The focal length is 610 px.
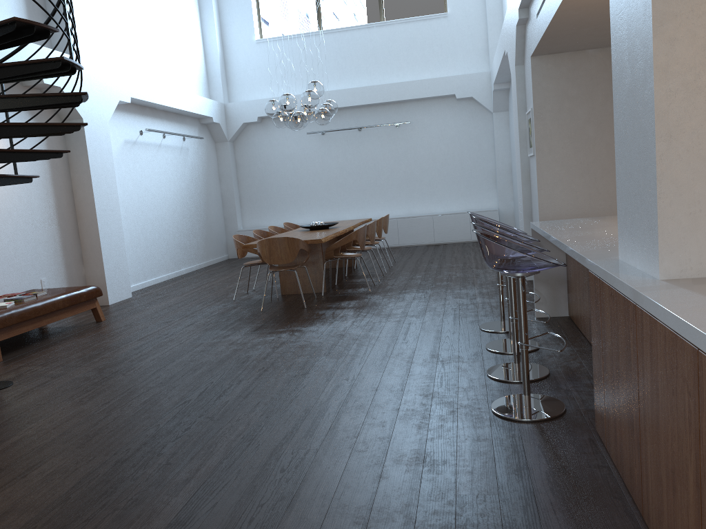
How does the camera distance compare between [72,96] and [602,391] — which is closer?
[602,391]

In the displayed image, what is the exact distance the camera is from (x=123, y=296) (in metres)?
8.82

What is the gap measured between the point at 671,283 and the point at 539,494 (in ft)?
3.26

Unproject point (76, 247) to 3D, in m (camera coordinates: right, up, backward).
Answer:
(-3.77, 0.23, -8.32)

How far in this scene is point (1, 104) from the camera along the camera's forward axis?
4.64 metres

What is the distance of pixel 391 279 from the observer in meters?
8.43

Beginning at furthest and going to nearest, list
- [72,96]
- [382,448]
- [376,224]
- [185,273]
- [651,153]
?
1. [185,273]
2. [376,224]
3. [72,96]
4. [382,448]
5. [651,153]

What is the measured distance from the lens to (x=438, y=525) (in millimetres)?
2325

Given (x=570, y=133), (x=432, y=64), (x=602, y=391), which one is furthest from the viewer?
(x=432, y=64)

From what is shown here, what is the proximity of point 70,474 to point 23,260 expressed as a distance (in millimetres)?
5040

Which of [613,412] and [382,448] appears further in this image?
[382,448]

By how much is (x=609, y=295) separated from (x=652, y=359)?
594mm

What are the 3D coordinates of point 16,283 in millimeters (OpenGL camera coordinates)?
(-3946, -223, -7179)

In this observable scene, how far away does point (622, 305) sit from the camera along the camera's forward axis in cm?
232

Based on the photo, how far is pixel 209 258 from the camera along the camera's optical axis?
12.6 meters

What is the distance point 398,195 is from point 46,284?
292 inches

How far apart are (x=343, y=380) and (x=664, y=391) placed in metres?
2.56

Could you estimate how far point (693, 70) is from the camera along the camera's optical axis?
7.04 feet

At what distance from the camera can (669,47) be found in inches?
84.6

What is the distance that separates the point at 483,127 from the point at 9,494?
11.3 metres

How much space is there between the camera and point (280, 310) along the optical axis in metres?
6.91

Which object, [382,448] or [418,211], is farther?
[418,211]

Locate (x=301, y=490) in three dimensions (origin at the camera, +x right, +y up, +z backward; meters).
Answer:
(-0.23, -1.00, -2.69)
